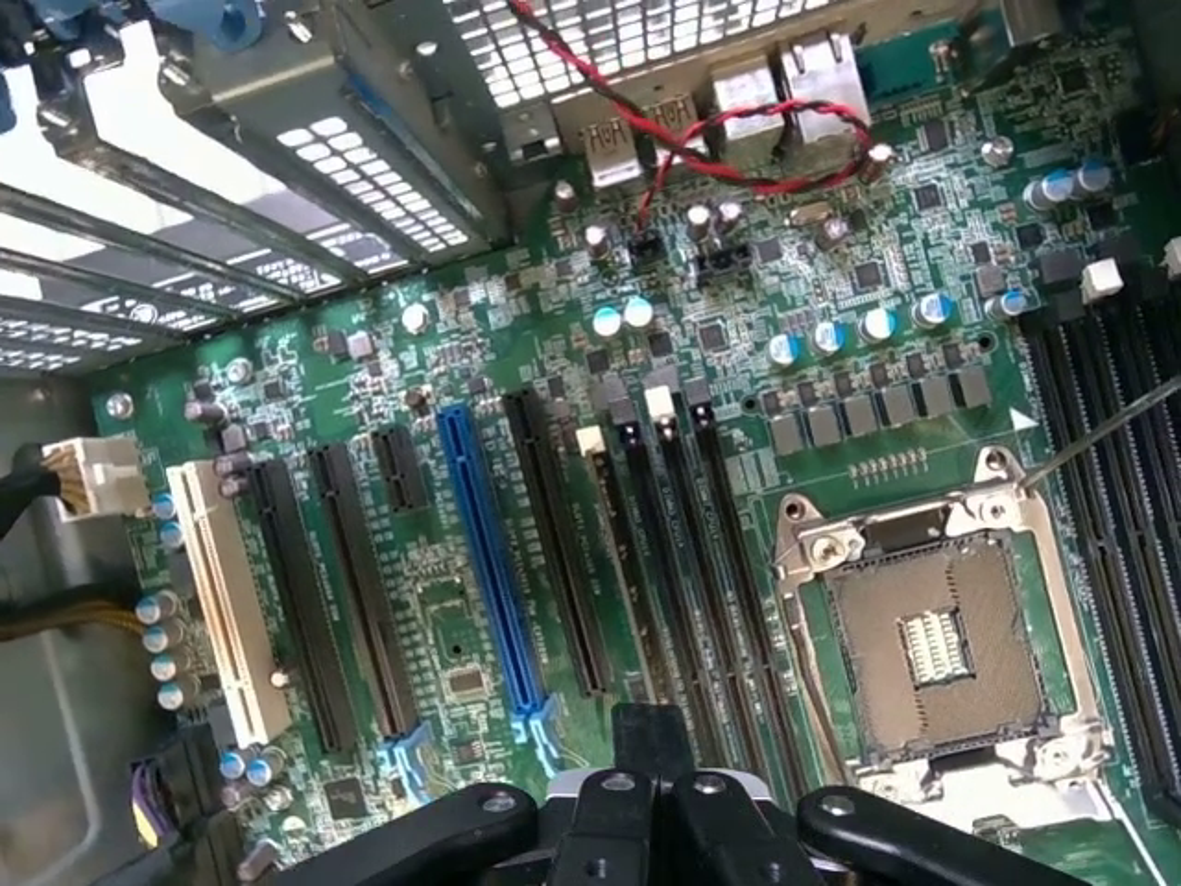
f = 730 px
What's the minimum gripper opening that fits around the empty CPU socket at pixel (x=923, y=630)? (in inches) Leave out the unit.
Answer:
2
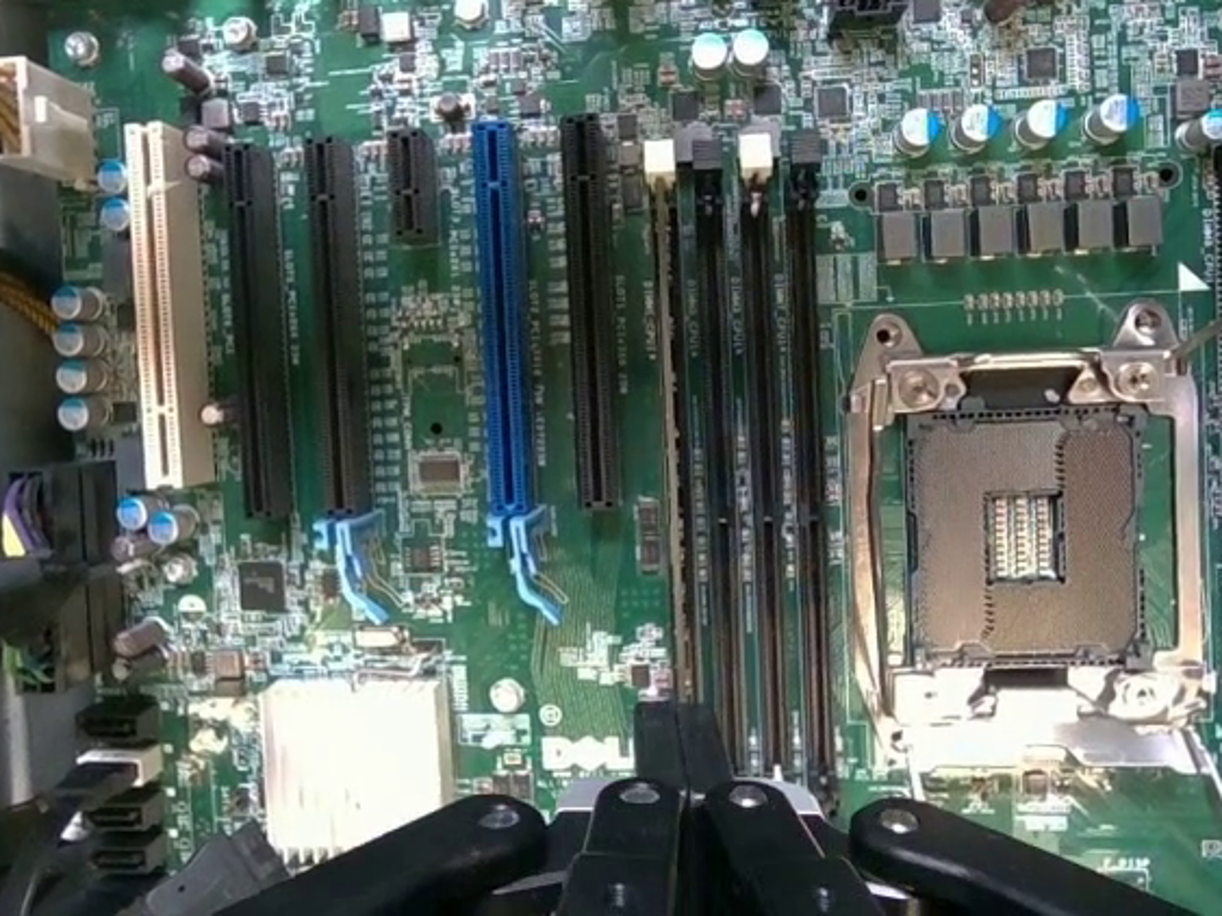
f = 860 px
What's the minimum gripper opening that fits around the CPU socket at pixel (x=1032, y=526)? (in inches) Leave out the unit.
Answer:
3
